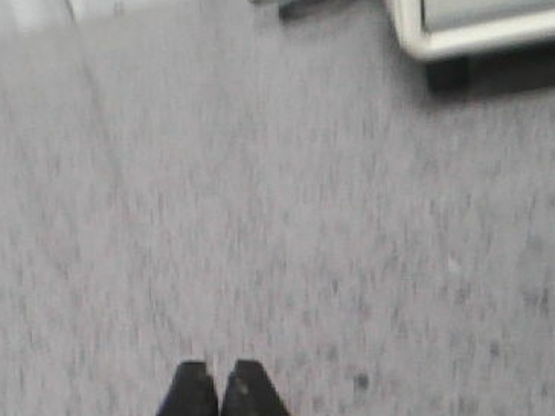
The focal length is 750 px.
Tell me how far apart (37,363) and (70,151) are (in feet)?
0.53

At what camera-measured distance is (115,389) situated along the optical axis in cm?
22.0

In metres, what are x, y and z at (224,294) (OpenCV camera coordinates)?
(-0.017, 0.029, 0.248)

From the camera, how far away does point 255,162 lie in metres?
0.32

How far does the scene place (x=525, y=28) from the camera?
286mm

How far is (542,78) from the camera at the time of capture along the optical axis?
331 millimetres

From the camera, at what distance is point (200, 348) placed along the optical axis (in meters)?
0.23

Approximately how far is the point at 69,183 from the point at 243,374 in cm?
25.7

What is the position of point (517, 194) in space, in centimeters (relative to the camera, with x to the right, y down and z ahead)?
(8.1, -0.5, 26.3)

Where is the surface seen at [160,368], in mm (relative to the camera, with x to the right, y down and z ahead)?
(-35, 48, 224)

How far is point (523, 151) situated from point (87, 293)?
16.7 cm

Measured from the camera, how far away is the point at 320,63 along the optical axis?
0.41m

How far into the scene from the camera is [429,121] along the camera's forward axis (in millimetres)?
321

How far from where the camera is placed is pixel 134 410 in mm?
210

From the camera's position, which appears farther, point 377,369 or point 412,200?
point 412,200

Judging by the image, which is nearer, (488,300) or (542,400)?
(542,400)

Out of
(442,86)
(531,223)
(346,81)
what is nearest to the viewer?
(531,223)

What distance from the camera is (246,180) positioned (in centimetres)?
31.2

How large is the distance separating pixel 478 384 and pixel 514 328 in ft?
0.07

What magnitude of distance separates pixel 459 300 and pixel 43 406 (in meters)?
0.13

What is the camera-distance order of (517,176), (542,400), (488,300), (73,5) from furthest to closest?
(73,5) → (517,176) → (488,300) → (542,400)

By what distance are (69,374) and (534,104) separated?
0.686ft
